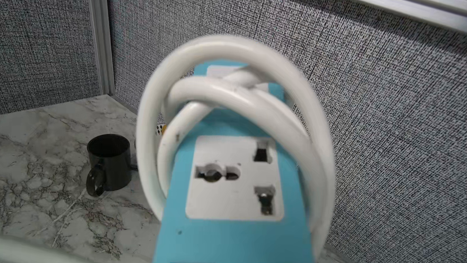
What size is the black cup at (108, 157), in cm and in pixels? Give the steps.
Physical size ~ 12.6 cm
Edge pixels: (108, 134), (108, 190)
Size in pixels = 190 - 134 = 56 px
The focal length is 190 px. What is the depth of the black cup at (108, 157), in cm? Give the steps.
Depth = focal length * physical size / size in pixels = 190 * 12.6 / 56 = 42.8 cm
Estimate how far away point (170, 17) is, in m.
0.56
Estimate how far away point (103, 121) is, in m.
0.66
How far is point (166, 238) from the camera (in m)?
0.06
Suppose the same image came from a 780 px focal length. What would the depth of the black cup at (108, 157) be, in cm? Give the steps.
Depth = focal length * physical size / size in pixels = 780 * 12.6 / 56 = 175.5 cm
